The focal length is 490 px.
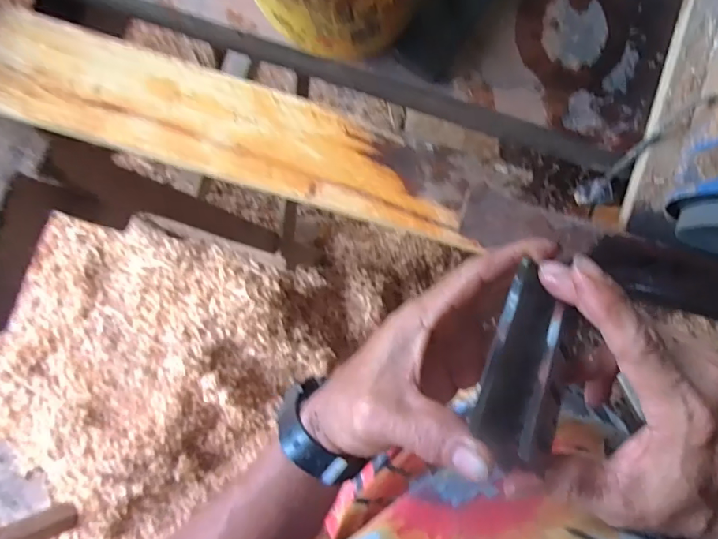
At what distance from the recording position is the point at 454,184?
54.0 cm

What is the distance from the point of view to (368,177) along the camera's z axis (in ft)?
1.780

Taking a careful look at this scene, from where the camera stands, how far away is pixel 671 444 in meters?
0.203

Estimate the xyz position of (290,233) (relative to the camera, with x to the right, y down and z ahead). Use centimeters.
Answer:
(-12.4, -6.7, 101.3)

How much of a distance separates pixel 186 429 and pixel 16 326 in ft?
1.390

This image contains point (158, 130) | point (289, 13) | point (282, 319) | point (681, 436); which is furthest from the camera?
point (282, 319)

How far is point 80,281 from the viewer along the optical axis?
1.223 metres

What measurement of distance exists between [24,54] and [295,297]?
68.7 cm

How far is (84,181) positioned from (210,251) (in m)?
0.498

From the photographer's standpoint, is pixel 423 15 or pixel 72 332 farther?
pixel 72 332

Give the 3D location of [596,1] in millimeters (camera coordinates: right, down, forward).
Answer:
(251, -280, 499)

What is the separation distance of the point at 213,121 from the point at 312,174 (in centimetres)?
11.0

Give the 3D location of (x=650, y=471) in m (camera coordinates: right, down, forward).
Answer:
(0.142, 0.099, 0.213)

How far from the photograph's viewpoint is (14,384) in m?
1.224

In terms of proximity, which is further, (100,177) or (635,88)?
(100,177)

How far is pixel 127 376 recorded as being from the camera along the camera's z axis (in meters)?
1.200

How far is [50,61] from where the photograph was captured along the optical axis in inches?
21.91

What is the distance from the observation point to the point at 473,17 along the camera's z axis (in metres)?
0.496

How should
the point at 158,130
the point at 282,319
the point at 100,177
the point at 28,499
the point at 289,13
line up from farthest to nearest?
the point at 28,499 → the point at 282,319 → the point at 100,177 → the point at 158,130 → the point at 289,13

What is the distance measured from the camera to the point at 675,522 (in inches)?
8.52

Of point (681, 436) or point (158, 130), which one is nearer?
point (681, 436)

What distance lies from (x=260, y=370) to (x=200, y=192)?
1.411ft

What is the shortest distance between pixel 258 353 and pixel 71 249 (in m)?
0.462
